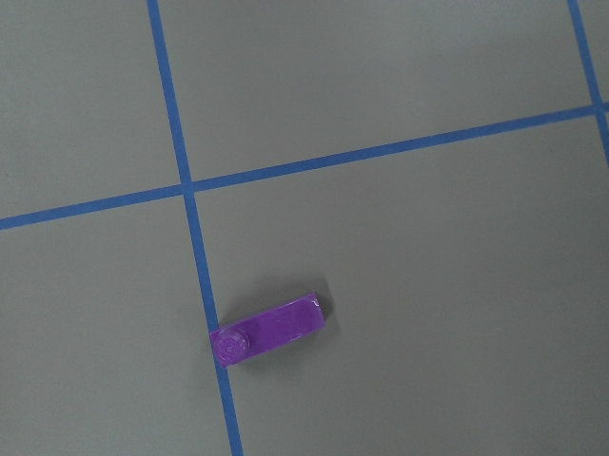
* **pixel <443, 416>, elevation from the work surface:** 0.0 centimeters.
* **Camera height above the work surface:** 40.5 centimeters.
